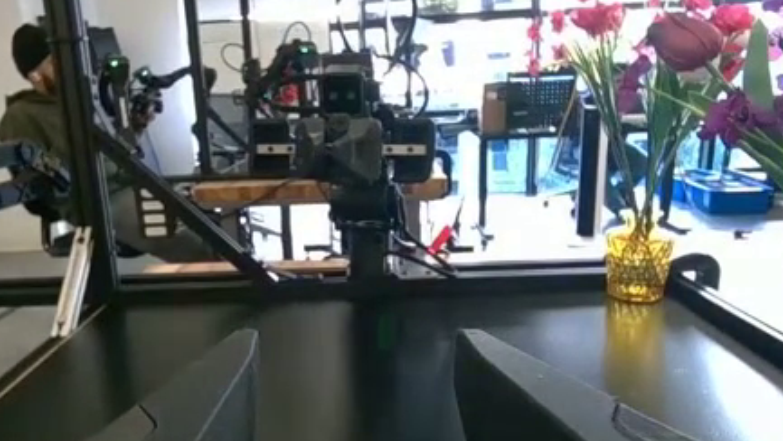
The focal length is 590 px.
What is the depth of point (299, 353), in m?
0.60
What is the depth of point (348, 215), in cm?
72.8
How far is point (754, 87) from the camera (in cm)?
33.8
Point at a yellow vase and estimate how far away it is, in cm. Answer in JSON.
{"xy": [637, 259], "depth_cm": 66.8}
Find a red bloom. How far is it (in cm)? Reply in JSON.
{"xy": [601, 18], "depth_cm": 59.2}
